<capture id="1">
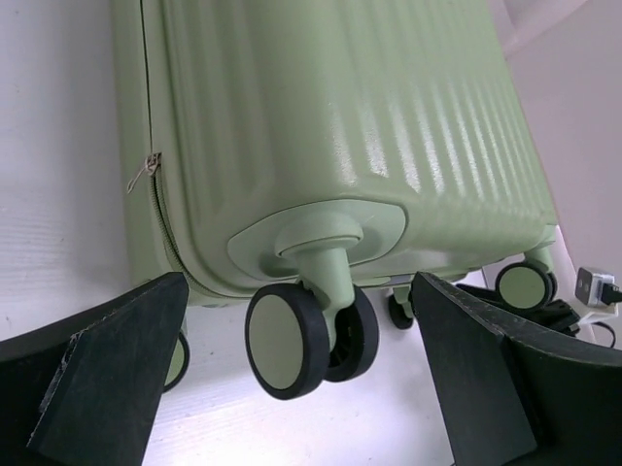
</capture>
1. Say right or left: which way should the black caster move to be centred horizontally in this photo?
Right.
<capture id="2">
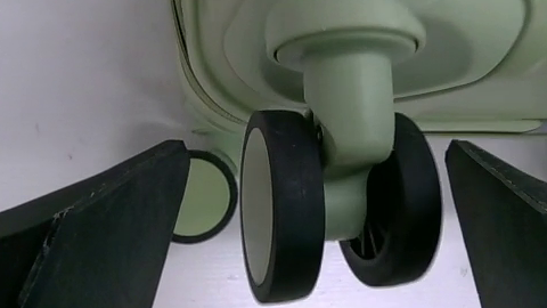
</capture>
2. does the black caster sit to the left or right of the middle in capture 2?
Right.
